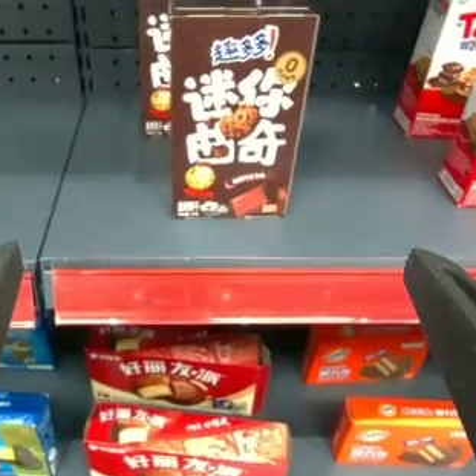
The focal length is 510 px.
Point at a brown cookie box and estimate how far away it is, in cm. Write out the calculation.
Pixel: (242, 40)
Opposite edges: (173, 109), (303, 109)
Size in the image = 303 - 173 = 130 px
Actual size: about 9.7 cm
Depth = focal length * actual size / size in the image = 510 * 9.7 / 130 = 38.1 cm
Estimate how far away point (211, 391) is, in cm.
71.3
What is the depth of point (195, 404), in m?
0.732
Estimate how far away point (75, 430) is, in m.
0.715
